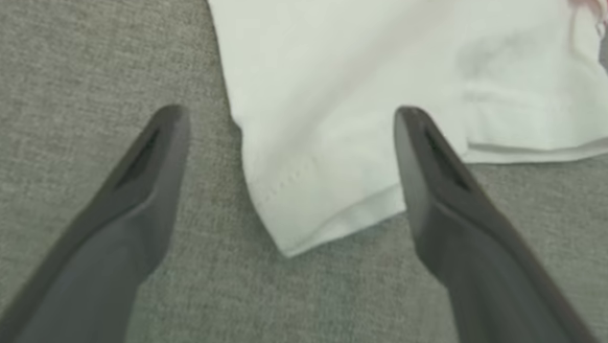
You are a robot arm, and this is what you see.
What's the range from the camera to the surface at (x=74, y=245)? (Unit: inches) 2.8 in
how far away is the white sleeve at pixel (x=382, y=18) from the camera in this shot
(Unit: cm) 14.3 cm
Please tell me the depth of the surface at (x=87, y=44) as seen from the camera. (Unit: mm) 121 mm
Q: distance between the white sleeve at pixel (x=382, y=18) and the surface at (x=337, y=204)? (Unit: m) 0.058 m
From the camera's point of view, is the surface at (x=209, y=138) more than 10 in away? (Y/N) N
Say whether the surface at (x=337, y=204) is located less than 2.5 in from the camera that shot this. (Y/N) N
